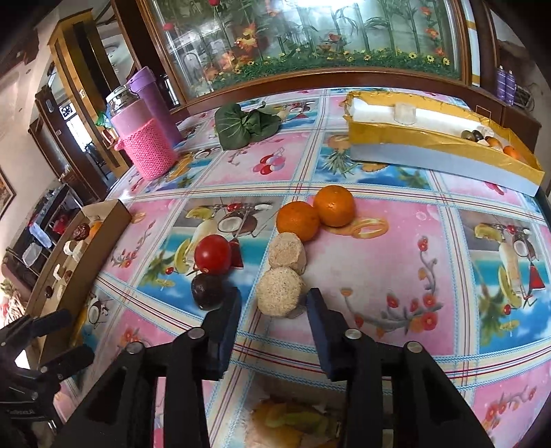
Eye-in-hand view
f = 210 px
Q1. How much distance separates the camera from pixel <278, 176>? Answer in a sentence.
A1. In this image, the depth of pixel <278, 176> is roughly 8.9 inches.

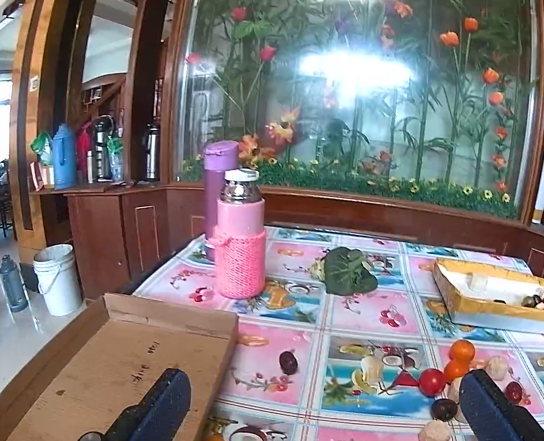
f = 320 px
Q2. How much distance separates the camera from pixel <510, 32>? Answer in a sentence.
A2. In this image, the depth of pixel <510, 32> is roughly 42.3 inches.

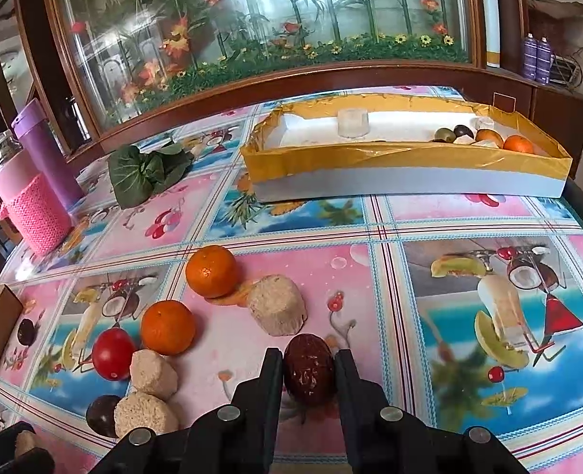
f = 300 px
Q3. How much distance separates the camera from pixel <463, 456>? Answer in a sentence.
A3. In this image, the depth of pixel <463, 456> is roughly 2.0 inches.

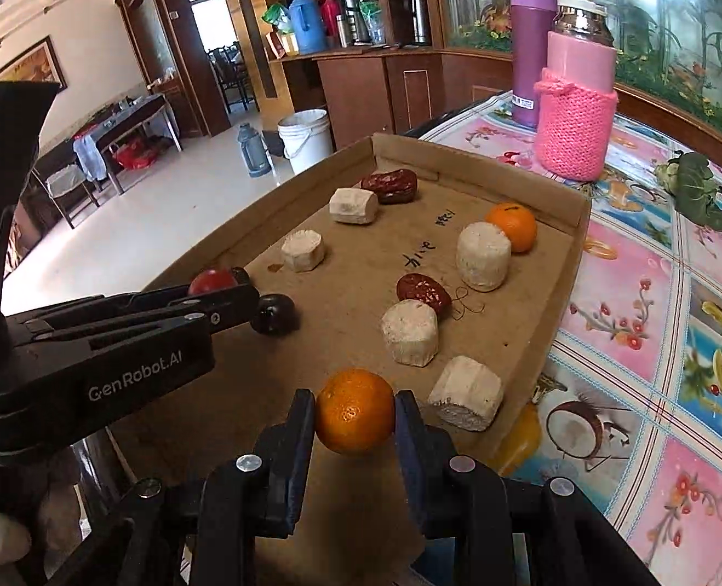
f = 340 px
Q4. How much distance separates the camera from pixel <320, 359>? Answer in a sentence.
A4. In this image, the depth of pixel <320, 359> is roughly 7.0 inches.

